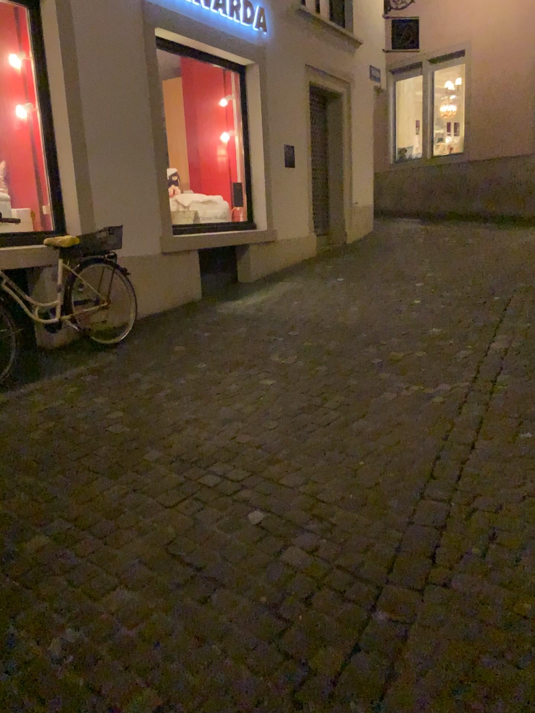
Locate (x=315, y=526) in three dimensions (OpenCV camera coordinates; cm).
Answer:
(19, 70, 232)

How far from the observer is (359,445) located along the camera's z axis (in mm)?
2936

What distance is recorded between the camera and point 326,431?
3.09 meters

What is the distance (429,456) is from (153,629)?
4.96 feet

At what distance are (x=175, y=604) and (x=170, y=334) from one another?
3.23 metres

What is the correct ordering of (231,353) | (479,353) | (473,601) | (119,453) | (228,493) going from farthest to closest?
(231,353)
(479,353)
(119,453)
(228,493)
(473,601)

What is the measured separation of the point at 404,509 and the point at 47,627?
1.38 meters

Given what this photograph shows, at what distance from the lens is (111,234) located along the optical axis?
4.86 metres

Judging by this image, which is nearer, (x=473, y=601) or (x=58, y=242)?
(x=473, y=601)

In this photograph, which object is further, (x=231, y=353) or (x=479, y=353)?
(x=231, y=353)

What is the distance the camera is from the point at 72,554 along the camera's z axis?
2.21 m

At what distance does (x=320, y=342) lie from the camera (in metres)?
4.56

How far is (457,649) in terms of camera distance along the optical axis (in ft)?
5.55

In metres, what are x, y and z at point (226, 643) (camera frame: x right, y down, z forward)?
(-0.12, 0.89, 1.78)

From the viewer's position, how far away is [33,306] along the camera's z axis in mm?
4246

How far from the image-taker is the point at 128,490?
262 cm

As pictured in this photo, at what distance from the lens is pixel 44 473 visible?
9.16 ft

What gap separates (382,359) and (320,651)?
2.61 meters

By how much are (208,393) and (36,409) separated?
3.38ft

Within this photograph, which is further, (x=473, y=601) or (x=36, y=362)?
(x=36, y=362)

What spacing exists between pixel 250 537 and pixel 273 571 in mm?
214

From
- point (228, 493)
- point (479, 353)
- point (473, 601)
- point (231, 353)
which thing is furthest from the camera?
point (231, 353)

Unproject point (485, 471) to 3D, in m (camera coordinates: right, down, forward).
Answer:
(0.96, 0.54, 2.61)
